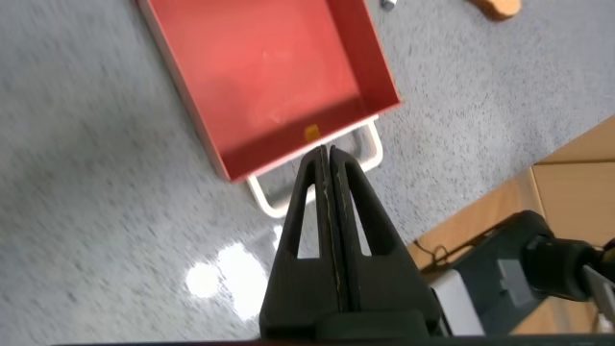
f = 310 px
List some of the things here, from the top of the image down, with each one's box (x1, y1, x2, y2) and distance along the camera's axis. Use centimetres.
silver metal object: [498, 260, 533, 308]; 48.7 cm
silver metal object: [430, 270, 484, 335]; 45.0 cm

